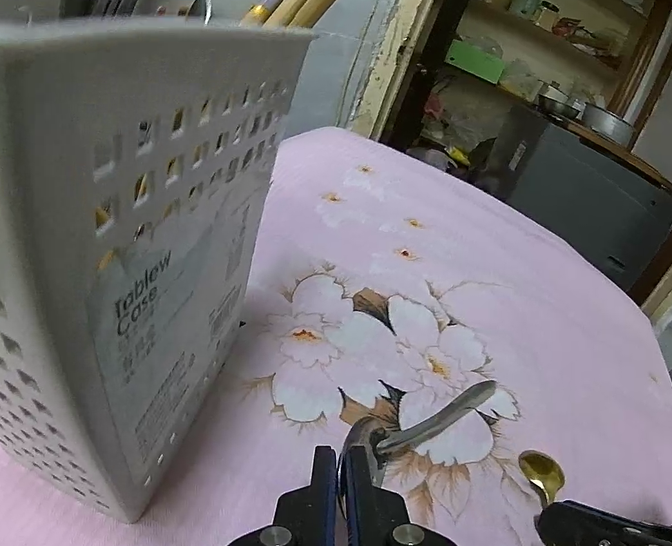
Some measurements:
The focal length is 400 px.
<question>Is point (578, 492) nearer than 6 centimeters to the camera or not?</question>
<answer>nope</answer>
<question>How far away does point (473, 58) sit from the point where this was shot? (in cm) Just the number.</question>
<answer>150.9</answer>
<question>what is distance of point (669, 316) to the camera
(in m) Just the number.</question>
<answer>0.620</answer>
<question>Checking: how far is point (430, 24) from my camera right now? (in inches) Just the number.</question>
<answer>26.8</answer>
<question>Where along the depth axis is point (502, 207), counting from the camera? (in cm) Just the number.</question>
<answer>40.5</answer>
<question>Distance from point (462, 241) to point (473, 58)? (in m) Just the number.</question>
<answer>1.598</answer>
